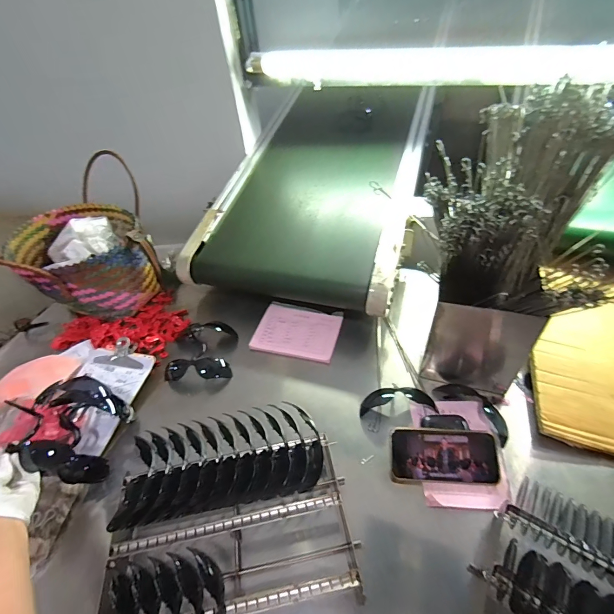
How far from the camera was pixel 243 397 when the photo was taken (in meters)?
0.73

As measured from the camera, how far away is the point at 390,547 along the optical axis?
1.02 m

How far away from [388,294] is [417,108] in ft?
2.11

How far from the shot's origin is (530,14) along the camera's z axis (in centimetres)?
130.6

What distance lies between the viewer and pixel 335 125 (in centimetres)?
103.7

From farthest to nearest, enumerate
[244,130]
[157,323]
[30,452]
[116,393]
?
[244,130], [157,323], [116,393], [30,452]

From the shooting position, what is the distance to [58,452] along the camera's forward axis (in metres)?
0.52

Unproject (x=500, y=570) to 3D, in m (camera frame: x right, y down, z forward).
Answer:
(0.220, 0.299, 0.399)

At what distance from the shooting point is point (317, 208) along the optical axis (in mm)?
848

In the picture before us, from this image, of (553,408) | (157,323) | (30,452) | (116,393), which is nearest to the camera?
(30,452)

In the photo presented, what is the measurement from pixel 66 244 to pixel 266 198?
0.47m

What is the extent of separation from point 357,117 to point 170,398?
0.91m

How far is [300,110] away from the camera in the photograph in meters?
1.06

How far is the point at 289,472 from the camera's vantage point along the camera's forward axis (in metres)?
0.50

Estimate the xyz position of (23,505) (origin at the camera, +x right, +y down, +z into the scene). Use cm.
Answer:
(-35.0, 24.4, 43.3)

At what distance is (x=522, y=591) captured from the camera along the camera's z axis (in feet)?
1.25

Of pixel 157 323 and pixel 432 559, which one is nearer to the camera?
pixel 157 323

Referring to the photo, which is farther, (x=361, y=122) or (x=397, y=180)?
(x=361, y=122)

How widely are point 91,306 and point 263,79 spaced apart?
70.2 centimetres

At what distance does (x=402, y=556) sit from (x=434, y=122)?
2.49 m

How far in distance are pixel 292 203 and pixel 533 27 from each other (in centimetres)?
115.1

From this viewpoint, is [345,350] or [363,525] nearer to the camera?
[345,350]

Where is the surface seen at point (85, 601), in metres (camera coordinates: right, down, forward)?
(-0.316, 0.420, 0.501)
